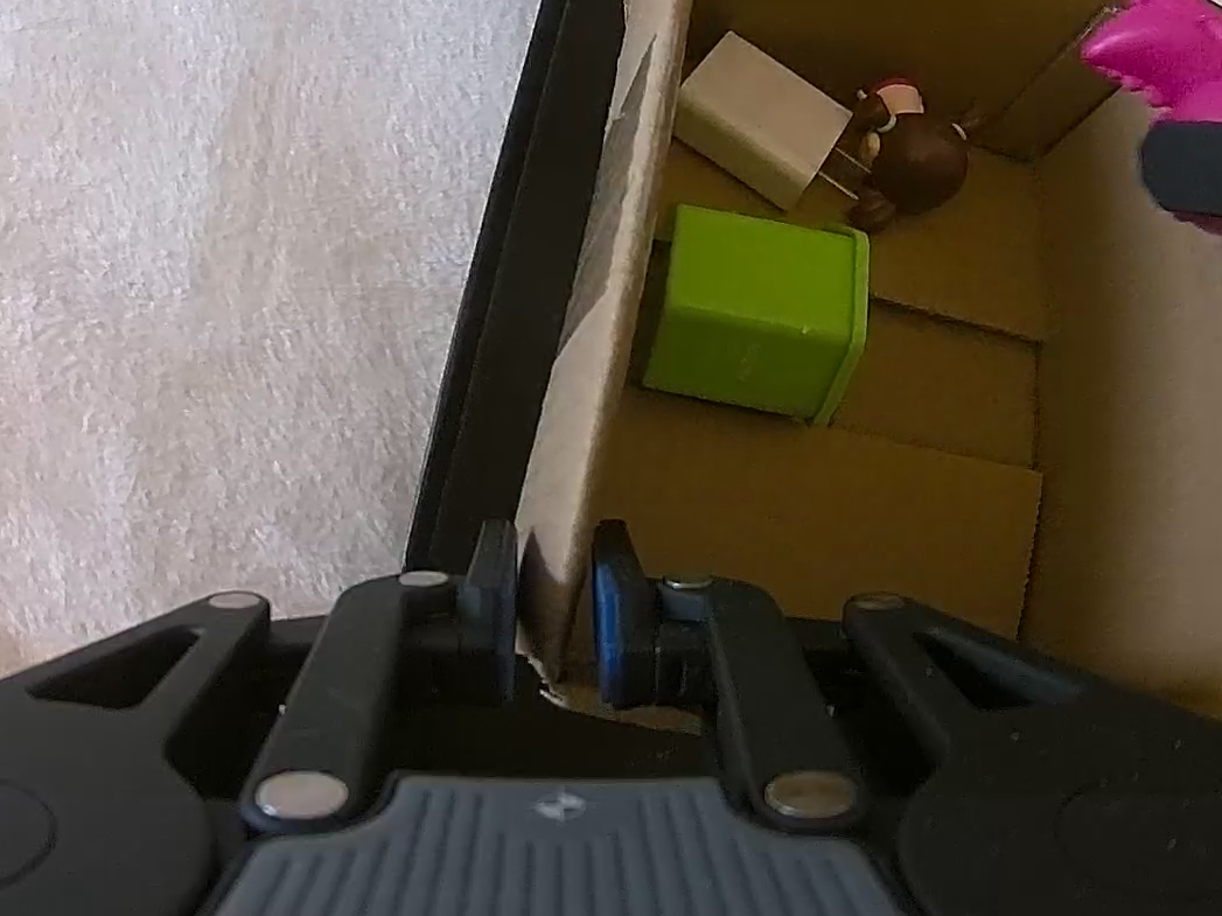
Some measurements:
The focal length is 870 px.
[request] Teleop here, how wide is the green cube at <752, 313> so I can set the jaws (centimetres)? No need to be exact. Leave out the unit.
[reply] 5
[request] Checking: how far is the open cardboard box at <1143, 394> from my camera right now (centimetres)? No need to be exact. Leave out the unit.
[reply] 19
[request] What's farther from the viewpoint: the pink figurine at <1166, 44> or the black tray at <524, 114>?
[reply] black tray
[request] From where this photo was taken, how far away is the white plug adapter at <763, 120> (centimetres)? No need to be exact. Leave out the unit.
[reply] 24
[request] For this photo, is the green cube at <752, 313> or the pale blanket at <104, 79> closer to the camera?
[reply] green cube
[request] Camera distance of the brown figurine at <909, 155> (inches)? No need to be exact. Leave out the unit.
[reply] 9
